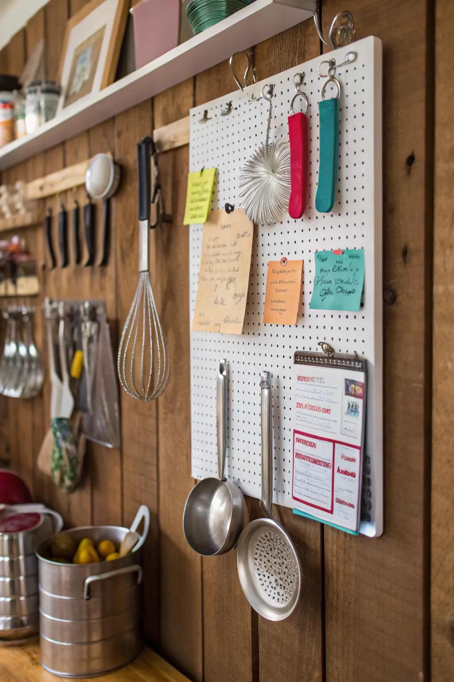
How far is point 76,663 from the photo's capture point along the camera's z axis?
1.24 metres

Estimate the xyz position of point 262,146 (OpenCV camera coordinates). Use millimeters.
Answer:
(58, -317, 1011)

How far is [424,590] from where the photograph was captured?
816mm

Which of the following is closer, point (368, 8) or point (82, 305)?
point (368, 8)

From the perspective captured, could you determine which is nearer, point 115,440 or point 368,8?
point 368,8

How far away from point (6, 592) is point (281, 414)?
0.88 m

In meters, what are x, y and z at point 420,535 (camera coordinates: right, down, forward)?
(0.25, 0.26, 0.81)

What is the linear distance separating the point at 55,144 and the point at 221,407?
3.35ft

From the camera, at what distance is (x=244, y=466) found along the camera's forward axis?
1079mm

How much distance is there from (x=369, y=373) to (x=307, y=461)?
18cm

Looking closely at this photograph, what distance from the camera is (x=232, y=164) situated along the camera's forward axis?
1.08 meters

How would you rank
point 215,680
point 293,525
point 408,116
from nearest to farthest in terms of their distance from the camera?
point 408,116 < point 293,525 < point 215,680

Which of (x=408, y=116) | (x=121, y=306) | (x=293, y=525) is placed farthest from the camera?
(x=121, y=306)

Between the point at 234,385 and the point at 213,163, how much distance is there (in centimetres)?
40

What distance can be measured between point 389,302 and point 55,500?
1316mm

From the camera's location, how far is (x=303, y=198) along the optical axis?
926 millimetres

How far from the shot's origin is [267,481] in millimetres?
996

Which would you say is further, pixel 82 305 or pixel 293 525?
pixel 82 305

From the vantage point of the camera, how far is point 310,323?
3.12 ft

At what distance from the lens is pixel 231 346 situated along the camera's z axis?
1.10m

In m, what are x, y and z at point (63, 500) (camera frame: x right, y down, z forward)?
(-0.47, 0.45, 1.77)

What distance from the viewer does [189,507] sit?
46.2 inches

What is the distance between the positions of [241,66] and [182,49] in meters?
0.11
